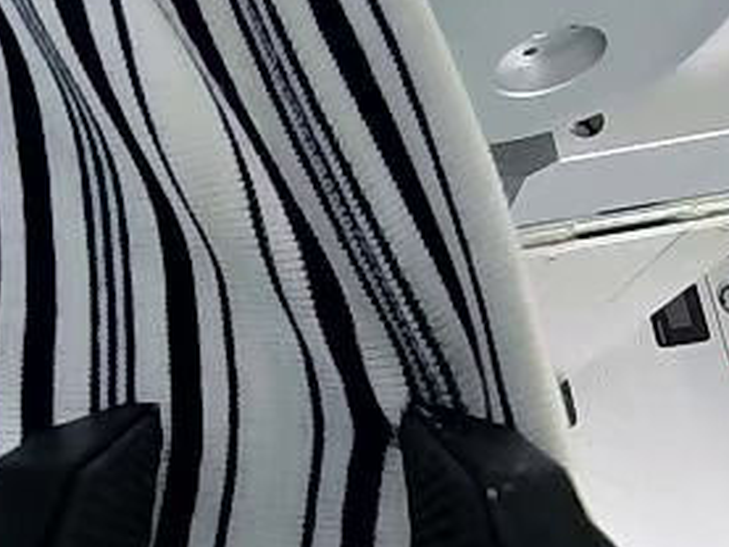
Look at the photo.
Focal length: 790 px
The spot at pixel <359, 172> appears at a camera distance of 4.0 inches.
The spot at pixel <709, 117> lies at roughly 8.8 inches from the camera.
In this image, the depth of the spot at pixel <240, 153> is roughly 4.3 inches.
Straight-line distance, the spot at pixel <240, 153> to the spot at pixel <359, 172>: 0.7 inches.
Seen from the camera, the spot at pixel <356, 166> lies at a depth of 4.0 inches.
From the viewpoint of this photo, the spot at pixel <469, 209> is 3.9 inches away.
